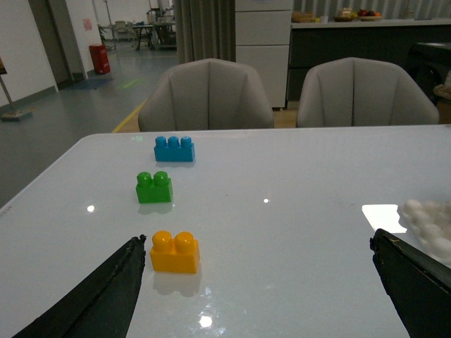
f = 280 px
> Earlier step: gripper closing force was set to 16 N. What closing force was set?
16 N
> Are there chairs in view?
Yes, there are.
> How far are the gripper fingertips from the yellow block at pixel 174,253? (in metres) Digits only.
0.31
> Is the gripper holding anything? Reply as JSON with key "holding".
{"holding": false}
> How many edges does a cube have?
12 edges
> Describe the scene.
Three toy bricks, one blue, one green and one orange, stand on a shiny white table, with a bright white patch and something pale and fuzzy at the right. Two grey chairs are behind the table, with a counter and cabinets further back. Dark gripper fingers reach in from the lower left and right.
